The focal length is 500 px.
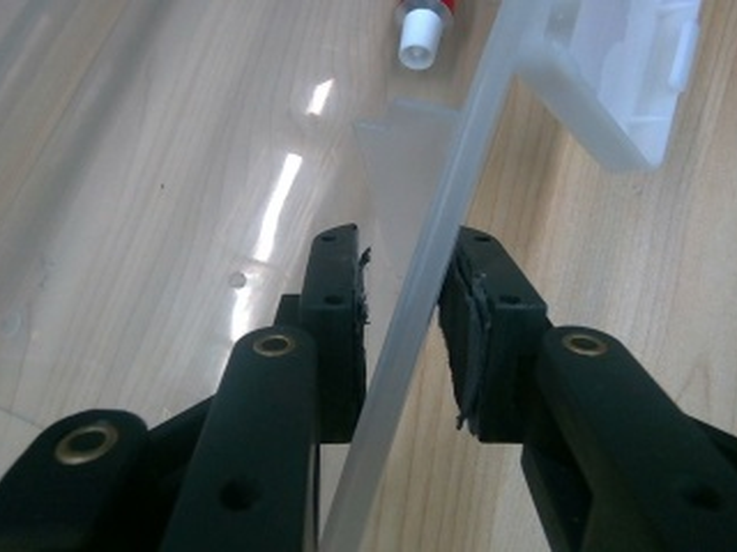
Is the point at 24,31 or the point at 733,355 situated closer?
the point at 733,355

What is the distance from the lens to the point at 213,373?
0.172 metres

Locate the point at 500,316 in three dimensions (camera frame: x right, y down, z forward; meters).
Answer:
(0.021, 0.006, 0.078)

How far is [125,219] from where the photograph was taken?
19.4cm

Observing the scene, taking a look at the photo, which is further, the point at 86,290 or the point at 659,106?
the point at 86,290

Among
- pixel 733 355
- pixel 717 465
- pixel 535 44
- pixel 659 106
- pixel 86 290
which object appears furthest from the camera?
pixel 86 290

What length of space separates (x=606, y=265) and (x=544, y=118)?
0.196ft

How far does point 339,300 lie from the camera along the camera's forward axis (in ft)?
0.275

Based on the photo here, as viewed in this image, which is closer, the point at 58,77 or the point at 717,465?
the point at 717,465

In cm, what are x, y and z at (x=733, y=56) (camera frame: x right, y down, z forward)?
(13.4, -8.1, 18.3)

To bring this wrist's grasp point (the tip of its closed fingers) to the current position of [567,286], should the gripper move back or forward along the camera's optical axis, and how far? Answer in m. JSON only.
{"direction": "forward", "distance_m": 0.055}

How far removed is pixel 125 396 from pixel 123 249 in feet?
0.183

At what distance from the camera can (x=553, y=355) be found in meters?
0.073

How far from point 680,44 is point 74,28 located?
241 millimetres

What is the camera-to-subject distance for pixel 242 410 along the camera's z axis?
6.3cm

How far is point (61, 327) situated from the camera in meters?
0.184

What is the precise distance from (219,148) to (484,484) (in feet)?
0.509

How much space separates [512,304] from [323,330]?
30 millimetres

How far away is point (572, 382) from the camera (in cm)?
6.7

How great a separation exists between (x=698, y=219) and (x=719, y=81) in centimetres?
5.6

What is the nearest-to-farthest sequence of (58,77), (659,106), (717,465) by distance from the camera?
(717,465) → (659,106) → (58,77)

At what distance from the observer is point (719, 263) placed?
0.163m

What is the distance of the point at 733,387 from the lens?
5.98 inches

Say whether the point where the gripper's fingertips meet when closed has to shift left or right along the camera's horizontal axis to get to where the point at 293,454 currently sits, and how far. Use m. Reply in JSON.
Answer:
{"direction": "left", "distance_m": 0.018}

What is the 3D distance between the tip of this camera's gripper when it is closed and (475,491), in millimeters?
79

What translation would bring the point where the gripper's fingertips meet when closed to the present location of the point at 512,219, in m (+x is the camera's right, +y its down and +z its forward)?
(0.041, -0.022, 0.064)

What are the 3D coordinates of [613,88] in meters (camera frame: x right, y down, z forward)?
(0.057, -0.043, 0.115)
